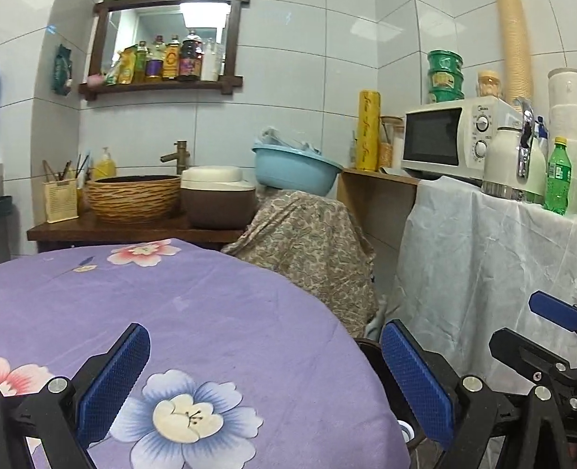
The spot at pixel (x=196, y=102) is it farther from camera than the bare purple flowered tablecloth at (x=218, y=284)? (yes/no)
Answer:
yes
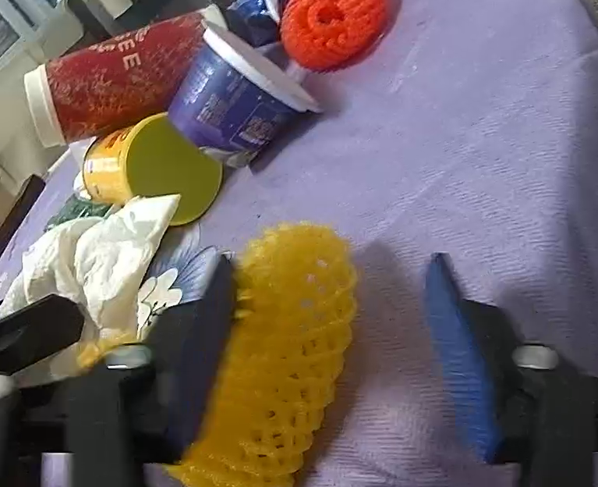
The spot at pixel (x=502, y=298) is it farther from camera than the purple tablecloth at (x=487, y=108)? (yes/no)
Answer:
no
